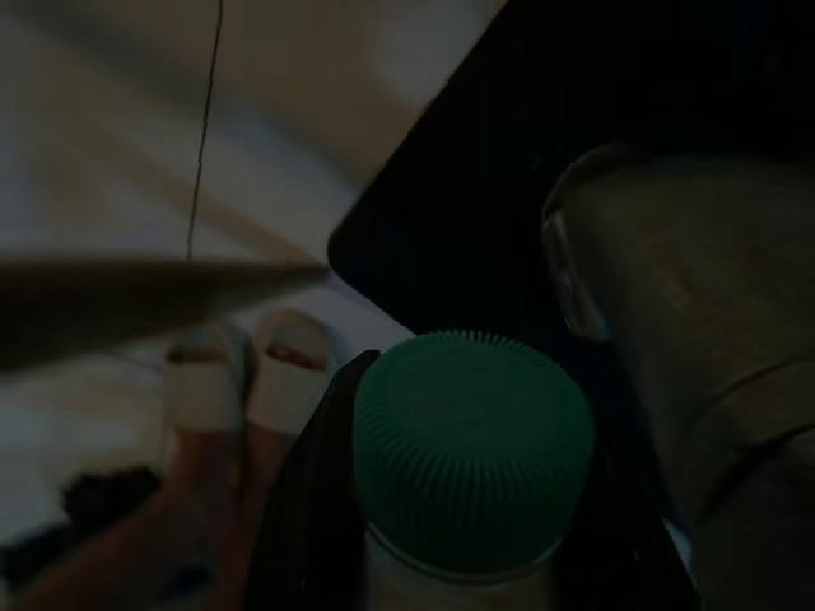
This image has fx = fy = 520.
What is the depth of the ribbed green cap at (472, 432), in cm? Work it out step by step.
Real span ≈ 3.1 cm
Opposite edges: (460, 571), (482, 335)
Apparent span = sqrt((482 - 460)^2 + (571 - 335)^2) = 237 px
Distance = focal length * real span / apparent span = 520 * 3.1 / 237 = 6.8 cm
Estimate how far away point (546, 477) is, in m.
0.060
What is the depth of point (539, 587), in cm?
6.6
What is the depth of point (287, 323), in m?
0.603
